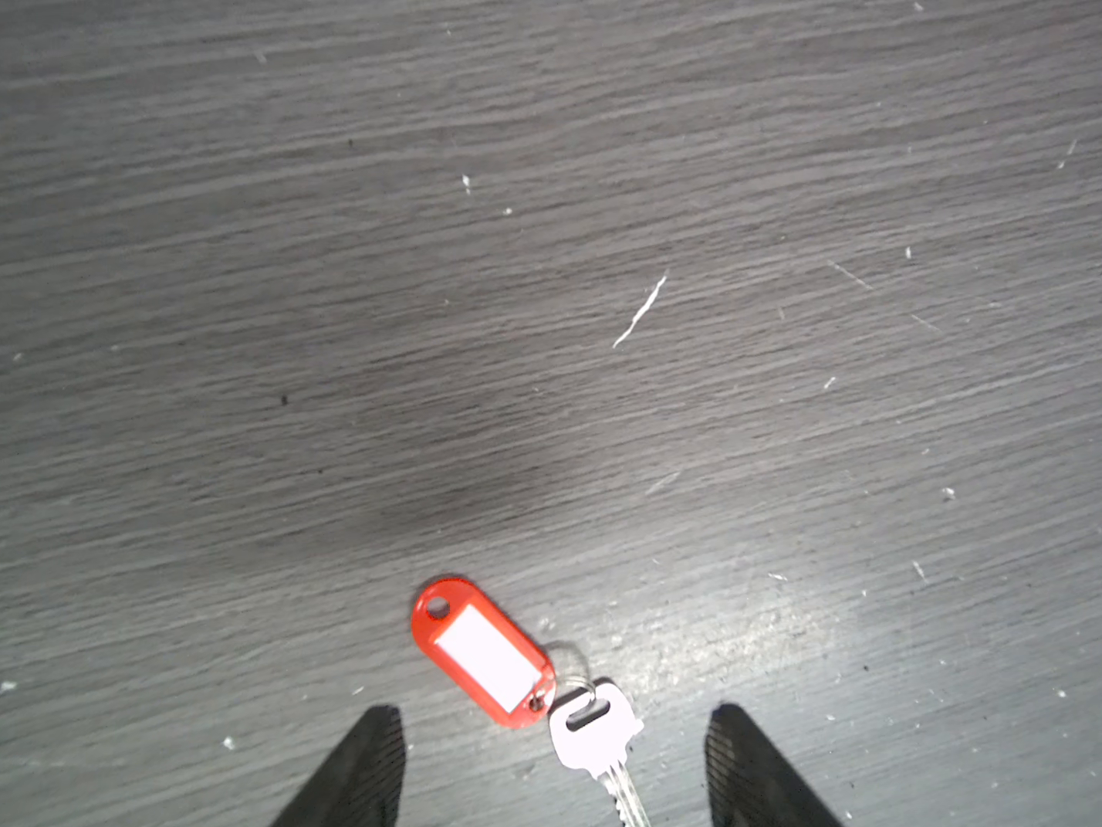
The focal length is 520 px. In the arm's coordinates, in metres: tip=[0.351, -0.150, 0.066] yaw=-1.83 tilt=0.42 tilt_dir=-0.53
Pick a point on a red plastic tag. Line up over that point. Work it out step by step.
Red plastic tag: at (482, 653)
Spot straight below the gripper: (520, 618)
Offset right in the picture ≈ -0.011 m
Offset up in the picture ≈ -0.008 m
Picture right, in the arm's axes = (cos(yaw), sin(yaw)) = (cos(-1.83), sin(-1.83)) = (-0.256, -0.967)
Picture up, in the arm's axes = (-sin(yaw), cos(yaw)) = (0.967, -0.256)
Move = offset right × picture right + offset up × picture up = -0.011 × (-0.256, -0.967) + (-0.008) × (0.967, -0.256) = (-0.005, 0.013) m
Goal = tip + move = (0.351, -0.150) + (-0.005, 0.013) = (0.346, -0.137) m
Distance to move = √((-0.005)² + 0.013²) = 0.014 m
Lined up before the move (within 0.02 m)? 0.014 < 0.02, so yes
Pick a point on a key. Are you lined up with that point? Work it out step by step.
Key: at (594, 746)
Spot straight below the gripper: (520, 618)
Offset right in the picture ≈ 0.021 m
Offset up in the picture ≈ -0.038 m
Picture right, in the arm's axes = (cos(yaw), sin(yaw)) = (cos(-1.83), sin(-1.83)) = (-0.256, -0.967)
Picture up, in the arm's axes = (-sin(yaw), cos(yaw)) = (0.967, -0.256)
Move = offset right × picture right + offset up × picture up = 0.021 × (-0.256, -0.967) + (-0.038) × (0.967, -0.256) = (-0.042, -0.011) m
Goal = tip + move = (0.351, -0.150) + (-0.042, -0.011) = (0.309, -0.161) m
Distance to move = √((-0.042)² + (-0.011)²) = 0.043 m
Lined up (within 0.02 m)? 0.043 ≥ 0.02, so no
